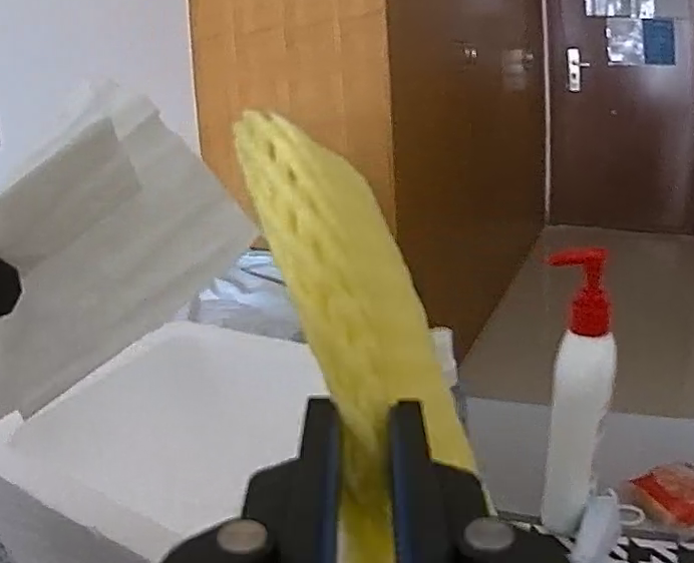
more remote of the white foam box @ (161,429) and the orange packet @ (683,494): the orange packet
the orange packet @ (683,494) / the white foam box @ (161,429) distance: 35 cm
distance from the white pump bottle @ (578,379) to the spot at pixel (88,452): 28 cm
range to the white pump bottle @ (578,379): 35 cm
depth reading for the spot at pixel (88,452): 30 cm
the spot at pixel (21,323) depth: 19 cm
the spot at pixel (662,347) range from camera: 215 cm
